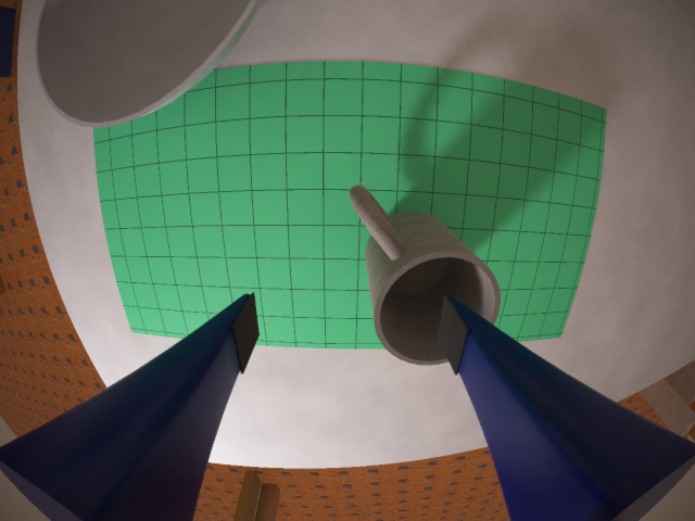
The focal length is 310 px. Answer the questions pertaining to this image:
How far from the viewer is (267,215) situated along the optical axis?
0.698ft

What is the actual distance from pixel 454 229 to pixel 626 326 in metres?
0.266

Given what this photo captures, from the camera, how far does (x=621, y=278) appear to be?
233mm

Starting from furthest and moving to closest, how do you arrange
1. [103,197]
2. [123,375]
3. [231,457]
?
[231,457] > [123,375] > [103,197]

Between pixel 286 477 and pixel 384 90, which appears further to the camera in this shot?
pixel 286 477

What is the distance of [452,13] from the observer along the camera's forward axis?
16.0 cm

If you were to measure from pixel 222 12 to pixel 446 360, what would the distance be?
262 millimetres

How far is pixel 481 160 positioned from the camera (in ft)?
0.648

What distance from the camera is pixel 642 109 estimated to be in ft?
0.563

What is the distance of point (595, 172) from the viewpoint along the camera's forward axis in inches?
7.73

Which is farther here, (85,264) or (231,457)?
(231,457)

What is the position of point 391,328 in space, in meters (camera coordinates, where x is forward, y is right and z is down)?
(0.175, 0.025, 0.039)

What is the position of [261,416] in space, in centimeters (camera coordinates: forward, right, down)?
(28.9, -8.9, 16.1)

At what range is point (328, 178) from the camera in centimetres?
20.4

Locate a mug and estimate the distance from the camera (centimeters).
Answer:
[421, 282], 22.7 centimeters

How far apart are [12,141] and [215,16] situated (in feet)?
5.408

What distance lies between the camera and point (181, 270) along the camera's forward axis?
0.749ft

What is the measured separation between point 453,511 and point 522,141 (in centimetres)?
261.4
